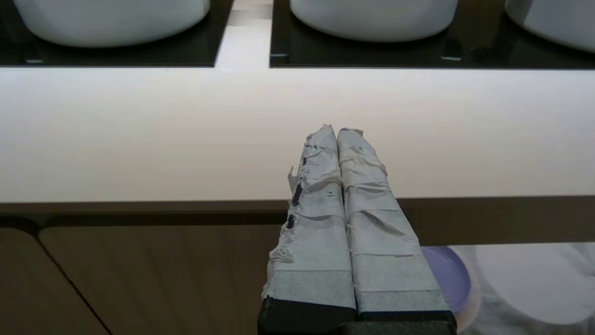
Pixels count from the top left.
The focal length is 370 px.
- Estimate, in the real 3D scene, the distance from the counter seen at 113,129 to point 533,87.
- 57.7 centimetres
- Check whether the lilac plate seen at 451,278 lies at a greater depth than point 537,147.
- yes
- which is deeper point 356,105 or point 224,233
- point 356,105
- Distance, the lilac plate seen at 451,278 to point 224,233?
- 55.8 centimetres
